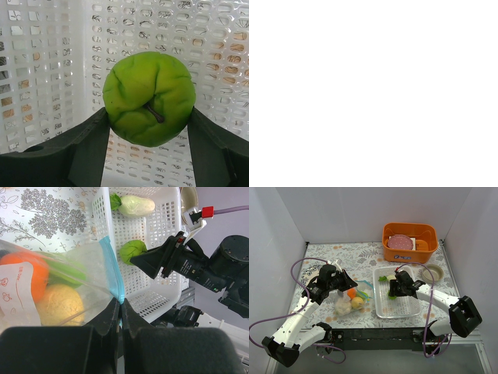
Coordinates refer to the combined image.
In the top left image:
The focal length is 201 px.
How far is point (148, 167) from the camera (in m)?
0.23
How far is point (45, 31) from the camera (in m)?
0.16
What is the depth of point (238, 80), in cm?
17.1
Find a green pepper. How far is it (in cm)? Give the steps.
Location: (149, 97)
Endpoints: (137, 53), (163, 143)
Size in the image = sqrt((163 - 137)^2 + (143 - 53)^2) = 94 px
Actual size: about 6.1 cm
Depth = focal length * actual size / size in the image = 201 * 6.1 / 94 = 13.0 cm
